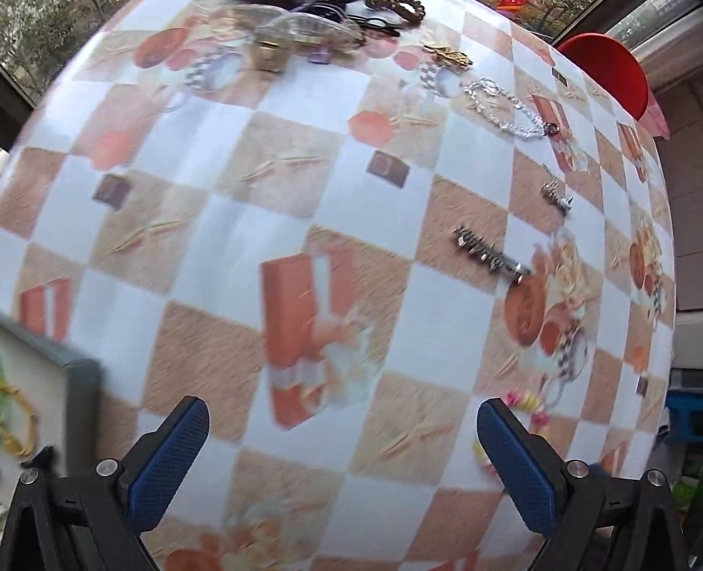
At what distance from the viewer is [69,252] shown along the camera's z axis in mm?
143

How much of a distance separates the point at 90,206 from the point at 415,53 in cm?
27.5

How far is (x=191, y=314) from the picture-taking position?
0.160 m

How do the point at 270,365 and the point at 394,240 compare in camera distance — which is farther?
the point at 394,240

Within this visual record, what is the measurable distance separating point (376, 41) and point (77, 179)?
252 mm

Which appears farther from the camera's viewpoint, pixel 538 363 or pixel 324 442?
pixel 538 363

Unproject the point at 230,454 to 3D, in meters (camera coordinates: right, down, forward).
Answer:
(-0.067, 0.094, 0.153)

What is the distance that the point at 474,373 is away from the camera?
19.1cm

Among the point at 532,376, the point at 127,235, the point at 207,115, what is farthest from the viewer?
the point at 532,376

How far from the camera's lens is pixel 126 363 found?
0.481 ft

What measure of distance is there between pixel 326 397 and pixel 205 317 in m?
0.080

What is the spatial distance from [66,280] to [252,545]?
0.203 m

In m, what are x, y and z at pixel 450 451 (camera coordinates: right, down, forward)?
(0.065, 0.105, 0.181)

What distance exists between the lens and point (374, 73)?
0.208 metres

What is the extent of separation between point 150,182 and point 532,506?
0.233m

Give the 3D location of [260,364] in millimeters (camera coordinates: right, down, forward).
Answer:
(-49, 42, 165)

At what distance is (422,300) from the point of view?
19.0 centimetres

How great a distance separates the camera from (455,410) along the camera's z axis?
185mm

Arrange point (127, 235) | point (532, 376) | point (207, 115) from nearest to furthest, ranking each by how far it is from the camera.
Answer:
1. point (127, 235)
2. point (207, 115)
3. point (532, 376)

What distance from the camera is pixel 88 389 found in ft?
0.414

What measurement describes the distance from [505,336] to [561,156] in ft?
0.627

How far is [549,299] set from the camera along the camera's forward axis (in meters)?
0.213

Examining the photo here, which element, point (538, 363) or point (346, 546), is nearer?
point (346, 546)
